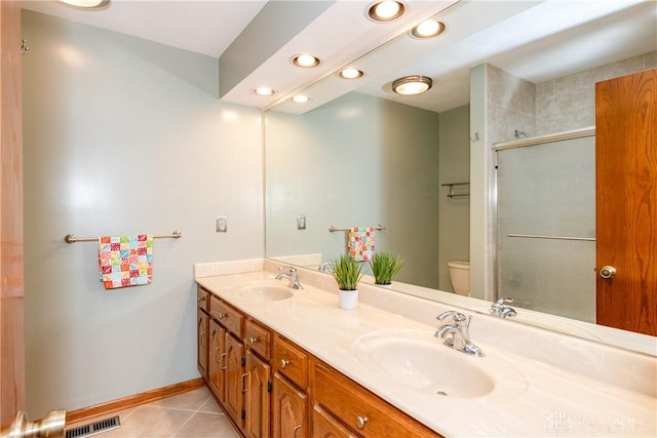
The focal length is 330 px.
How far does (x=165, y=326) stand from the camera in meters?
2.32

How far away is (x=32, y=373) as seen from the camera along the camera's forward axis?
6.25 feet

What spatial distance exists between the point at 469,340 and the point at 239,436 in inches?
57.6

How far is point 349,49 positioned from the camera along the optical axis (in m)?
1.71

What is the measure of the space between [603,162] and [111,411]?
285cm

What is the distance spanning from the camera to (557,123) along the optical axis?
117cm

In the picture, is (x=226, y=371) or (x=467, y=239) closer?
(x=467, y=239)

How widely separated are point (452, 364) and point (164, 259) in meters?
1.97

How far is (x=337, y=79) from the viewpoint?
202 centimetres

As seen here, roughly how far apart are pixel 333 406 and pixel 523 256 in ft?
2.96

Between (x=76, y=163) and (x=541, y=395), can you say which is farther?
(x=76, y=163)

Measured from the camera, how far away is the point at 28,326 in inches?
74.9

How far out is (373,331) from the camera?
1.30m

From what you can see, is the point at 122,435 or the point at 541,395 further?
the point at 122,435

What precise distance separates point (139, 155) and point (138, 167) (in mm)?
83

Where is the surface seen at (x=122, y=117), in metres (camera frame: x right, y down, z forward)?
(-1.33, -0.66, 2.16)

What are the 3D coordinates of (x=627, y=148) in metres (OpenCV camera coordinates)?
(0.89, -0.21, 0.99)

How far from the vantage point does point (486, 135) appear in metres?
1.46

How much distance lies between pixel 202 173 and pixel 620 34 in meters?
2.32

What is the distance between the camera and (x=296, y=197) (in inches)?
101

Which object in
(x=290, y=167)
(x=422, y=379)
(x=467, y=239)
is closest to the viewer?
(x=422, y=379)

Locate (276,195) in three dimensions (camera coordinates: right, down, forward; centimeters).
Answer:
(-41, -19, 267)

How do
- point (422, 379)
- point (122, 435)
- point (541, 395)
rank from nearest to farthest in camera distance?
1. point (541, 395)
2. point (422, 379)
3. point (122, 435)
